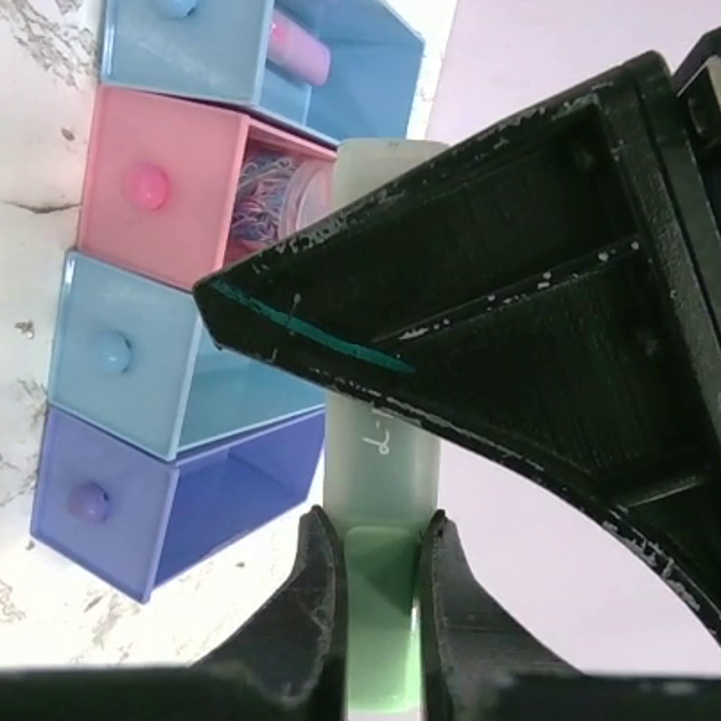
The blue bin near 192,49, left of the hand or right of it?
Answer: left
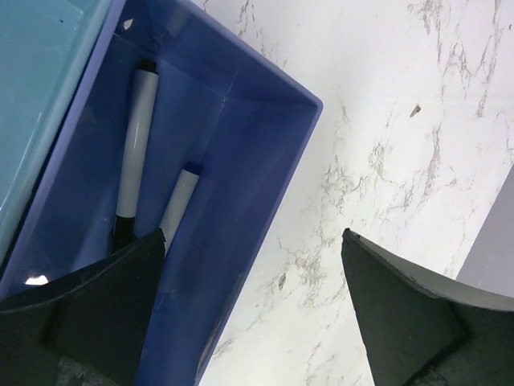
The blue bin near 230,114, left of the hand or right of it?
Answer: left
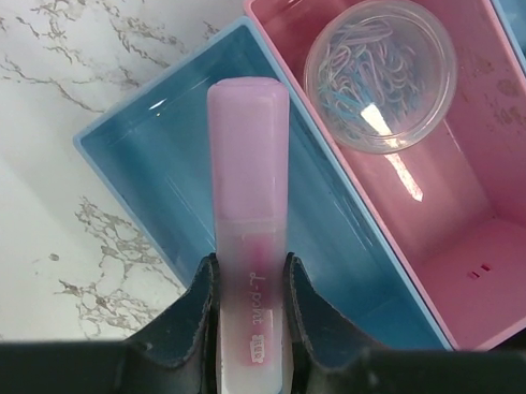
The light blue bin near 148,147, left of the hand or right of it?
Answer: left
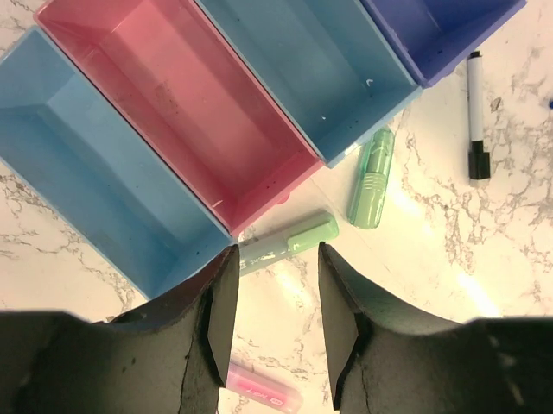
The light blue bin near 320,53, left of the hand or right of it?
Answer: right
